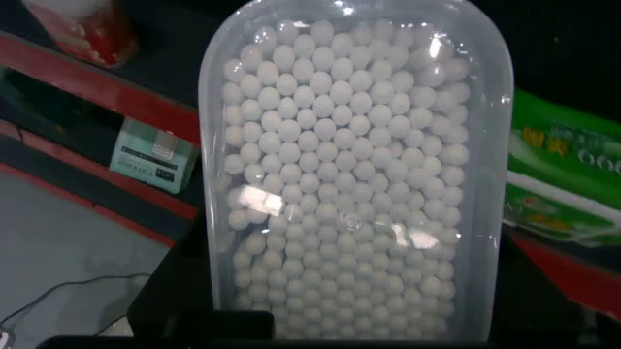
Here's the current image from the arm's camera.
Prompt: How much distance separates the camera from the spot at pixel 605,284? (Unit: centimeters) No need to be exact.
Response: 28 cm.

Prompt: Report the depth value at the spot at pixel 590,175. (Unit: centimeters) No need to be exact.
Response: Close to 21 cm.

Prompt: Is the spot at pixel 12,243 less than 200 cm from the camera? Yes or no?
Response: yes

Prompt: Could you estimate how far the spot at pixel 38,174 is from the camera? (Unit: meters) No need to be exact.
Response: About 1.15 m.

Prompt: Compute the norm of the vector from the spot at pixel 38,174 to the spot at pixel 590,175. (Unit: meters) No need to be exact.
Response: My estimate is 1.51 m.

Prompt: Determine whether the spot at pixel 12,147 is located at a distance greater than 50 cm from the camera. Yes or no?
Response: yes

